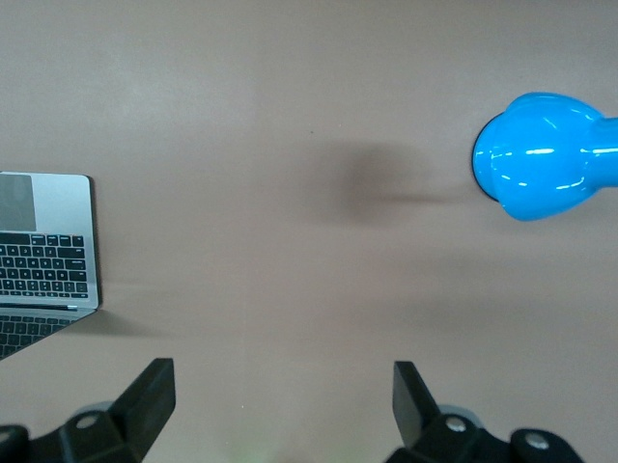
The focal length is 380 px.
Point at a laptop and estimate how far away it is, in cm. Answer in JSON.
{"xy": [50, 288], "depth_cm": 58.3}
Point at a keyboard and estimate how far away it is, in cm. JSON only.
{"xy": [42, 265], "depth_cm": 57.5}
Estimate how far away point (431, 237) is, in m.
0.579
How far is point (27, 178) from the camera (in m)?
0.549
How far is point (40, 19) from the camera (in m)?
0.516
